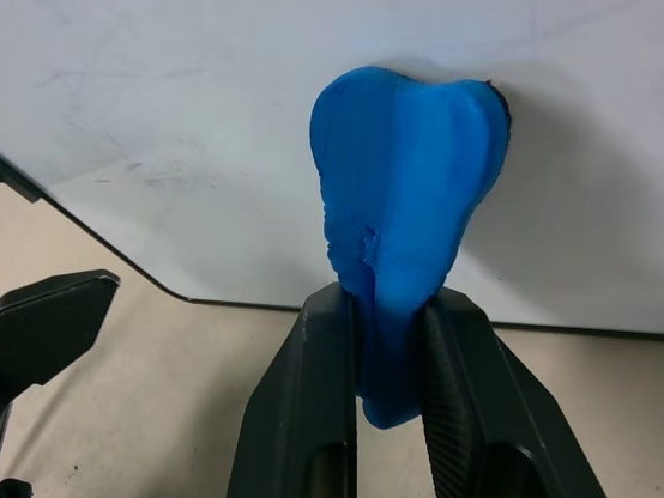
Input: Please report the distance between the lens and the surface at (x=429, y=443).
Output: 79 mm
Input: Given 140 mm, is the surface at (x=482, y=11) nearer the camera than that?
Output: yes
Input: Where along the depth axis is the surface at (x=472, y=93), counting from the camera?
Output: 68 mm
Input: Find the depth of the surface at (x=579, y=226).
Output: 103 mm
Input: What's the camera's distance to the surface at (x=394, y=413)?
Output: 91 mm
Input: What distance separates the surface at (x=169, y=32) from the camera?
Output: 92 mm
Input: What is the depth value of the surface at (x=611, y=134)?
Output: 83 mm
